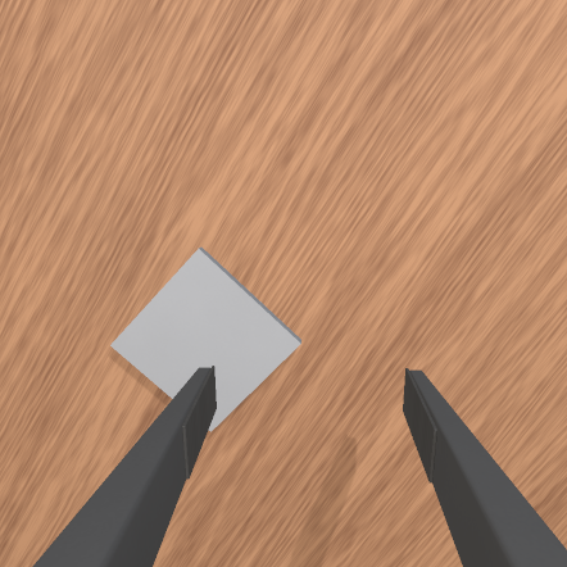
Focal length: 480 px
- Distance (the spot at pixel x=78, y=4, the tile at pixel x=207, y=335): 11.9 cm
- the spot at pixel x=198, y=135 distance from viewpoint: 17.2 cm
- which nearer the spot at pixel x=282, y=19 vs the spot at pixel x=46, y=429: The spot at pixel x=282, y=19
